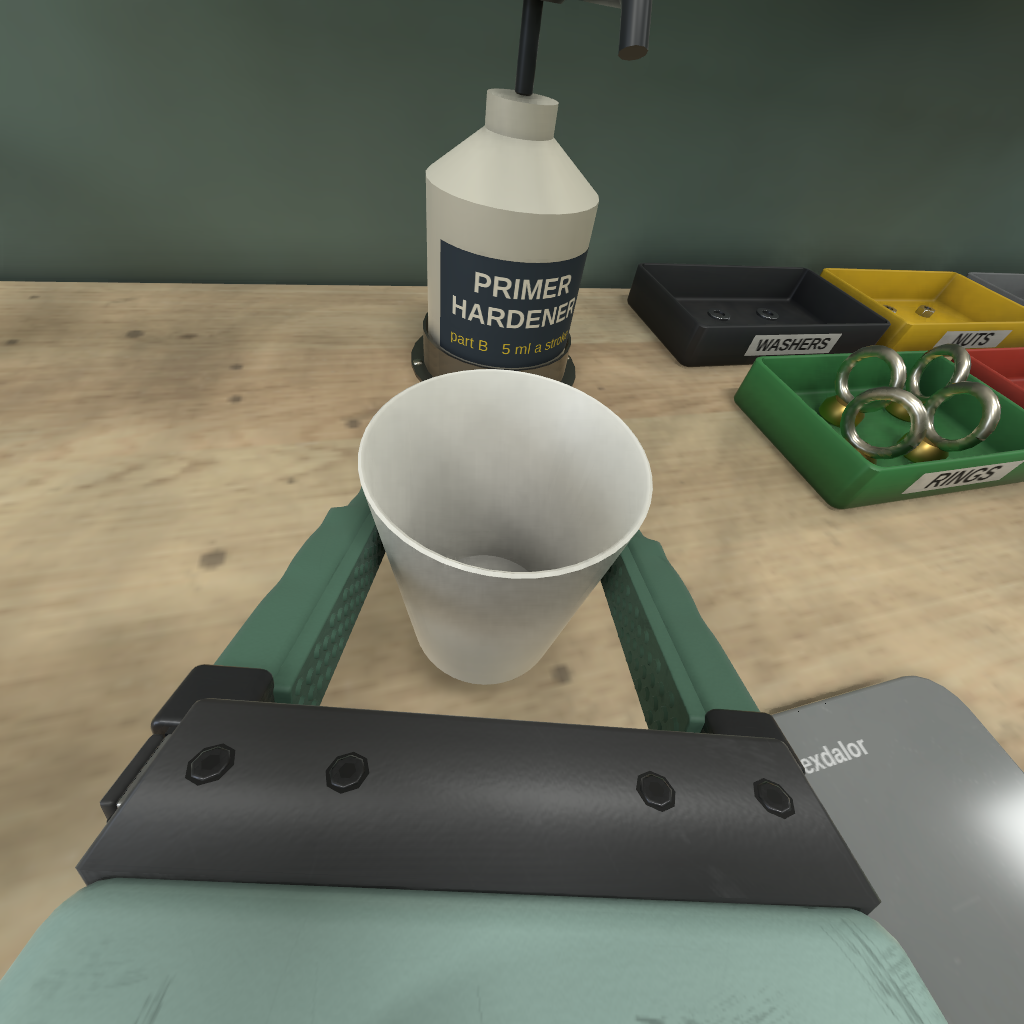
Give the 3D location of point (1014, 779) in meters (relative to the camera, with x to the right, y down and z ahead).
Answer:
(0.208, 0.111, 0.185)

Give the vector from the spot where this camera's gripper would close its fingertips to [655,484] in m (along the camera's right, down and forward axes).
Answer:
(0.102, -0.012, 0.133)

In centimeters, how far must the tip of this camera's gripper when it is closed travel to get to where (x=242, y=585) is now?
14.1

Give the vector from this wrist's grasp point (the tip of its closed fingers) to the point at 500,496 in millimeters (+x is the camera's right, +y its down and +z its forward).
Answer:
(1, 0, 2)

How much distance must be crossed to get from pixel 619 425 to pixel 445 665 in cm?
9.6

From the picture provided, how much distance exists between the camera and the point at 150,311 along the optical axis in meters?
0.359

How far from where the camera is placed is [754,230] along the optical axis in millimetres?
499

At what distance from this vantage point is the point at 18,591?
202mm

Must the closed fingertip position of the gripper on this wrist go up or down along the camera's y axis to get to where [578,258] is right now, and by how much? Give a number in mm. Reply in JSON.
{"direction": "up", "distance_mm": 153}

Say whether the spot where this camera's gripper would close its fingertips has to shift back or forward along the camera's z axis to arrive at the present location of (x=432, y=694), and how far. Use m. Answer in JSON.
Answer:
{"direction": "forward", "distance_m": 0.028}

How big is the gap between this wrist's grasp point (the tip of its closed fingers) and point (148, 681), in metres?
0.164

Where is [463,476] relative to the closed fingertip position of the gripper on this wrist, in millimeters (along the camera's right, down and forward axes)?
(-12, -6, -8)

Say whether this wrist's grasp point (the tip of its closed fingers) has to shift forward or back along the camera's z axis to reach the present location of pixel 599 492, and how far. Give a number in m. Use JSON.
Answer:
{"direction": "back", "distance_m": 0.028}

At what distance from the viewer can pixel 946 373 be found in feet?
1.295

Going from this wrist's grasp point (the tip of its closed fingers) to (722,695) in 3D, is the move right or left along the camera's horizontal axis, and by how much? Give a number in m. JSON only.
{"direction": "right", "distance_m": 0.044}

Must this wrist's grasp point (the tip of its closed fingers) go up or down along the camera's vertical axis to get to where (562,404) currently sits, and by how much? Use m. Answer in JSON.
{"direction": "up", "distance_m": 0.027}

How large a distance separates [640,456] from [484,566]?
9.2 centimetres

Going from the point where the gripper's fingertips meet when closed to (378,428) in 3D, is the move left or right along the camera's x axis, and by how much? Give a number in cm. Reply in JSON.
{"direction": "left", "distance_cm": 2.9}

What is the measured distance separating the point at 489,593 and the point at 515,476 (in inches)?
2.91

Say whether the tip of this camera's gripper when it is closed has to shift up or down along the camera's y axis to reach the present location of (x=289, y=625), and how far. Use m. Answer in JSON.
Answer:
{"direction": "down", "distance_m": 0.027}
